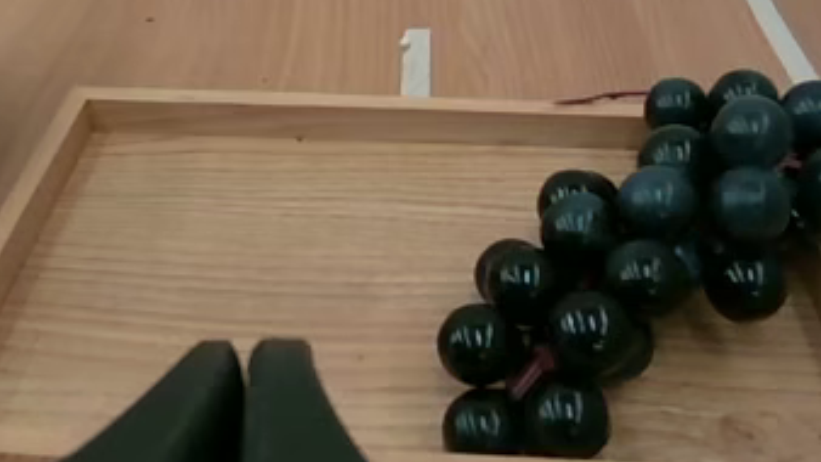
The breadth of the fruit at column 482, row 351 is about 2 cm.
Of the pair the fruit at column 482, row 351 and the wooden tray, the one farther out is the wooden tray.
